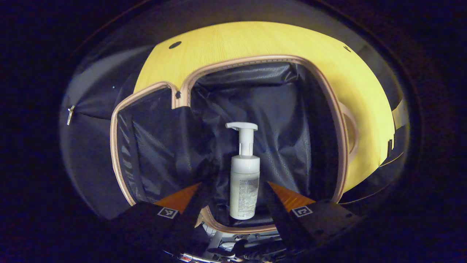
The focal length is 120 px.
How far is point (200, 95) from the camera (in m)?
0.20
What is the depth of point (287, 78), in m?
0.19
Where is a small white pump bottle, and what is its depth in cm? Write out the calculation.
Pixel: (245, 162)
Edge pixels: (230, 171), (259, 169)
Size in pixels = sqrt((259 - 230)^2 + (171 - 169)^2) = 29 px
True size: about 4.0 cm
Depth = focal length * true size / size in pixels = 120 * 4.0 / 29 = 16.6 cm
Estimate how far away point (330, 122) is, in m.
0.14
